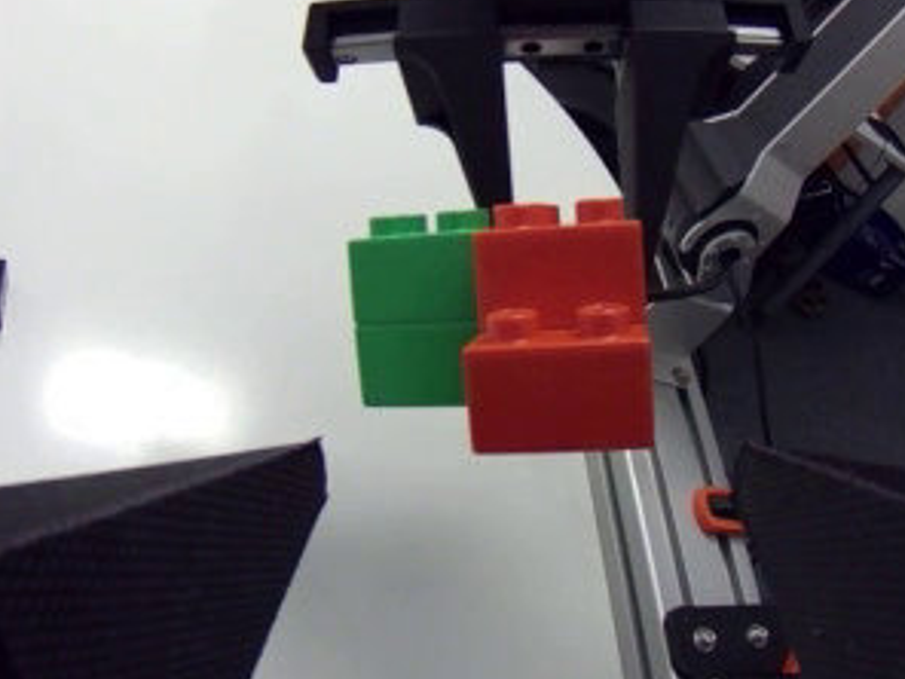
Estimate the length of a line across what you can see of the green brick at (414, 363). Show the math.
True span ~ 1.8 cm
Opposite edges: (414, 325), (414, 405)
Span in the image = 405 - 325 = 80 px
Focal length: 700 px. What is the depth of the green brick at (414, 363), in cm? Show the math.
Distance = focal length * true span / span in the image = 700 * 1.8 / 80 = 15.8 cm
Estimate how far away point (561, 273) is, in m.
0.127
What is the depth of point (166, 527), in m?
0.065
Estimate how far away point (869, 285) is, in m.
2.631
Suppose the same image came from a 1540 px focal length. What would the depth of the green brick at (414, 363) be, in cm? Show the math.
Distance = focal length * true span / span in the image = 1540 * 1.8 / 80 = 34.6 cm
